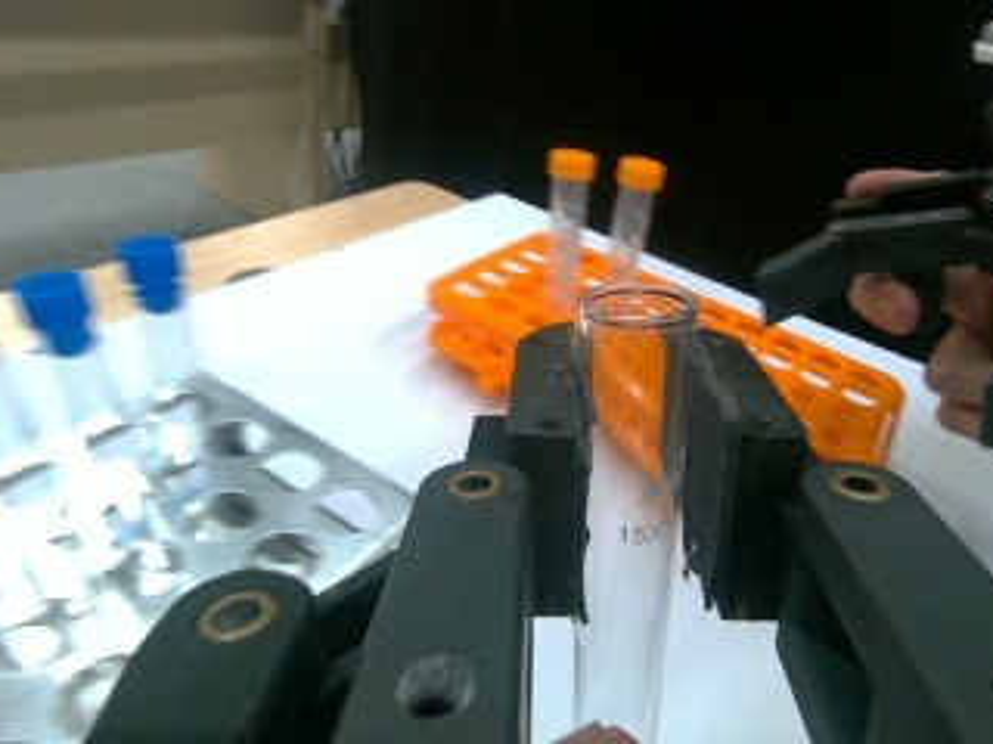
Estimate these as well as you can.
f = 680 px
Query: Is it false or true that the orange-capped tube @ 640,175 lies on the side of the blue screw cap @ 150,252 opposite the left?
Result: true
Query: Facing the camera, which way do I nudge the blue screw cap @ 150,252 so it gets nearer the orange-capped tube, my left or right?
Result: left
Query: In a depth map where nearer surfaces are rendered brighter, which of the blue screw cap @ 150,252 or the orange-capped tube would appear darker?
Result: the orange-capped tube
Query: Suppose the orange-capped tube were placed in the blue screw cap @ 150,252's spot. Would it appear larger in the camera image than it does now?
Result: yes
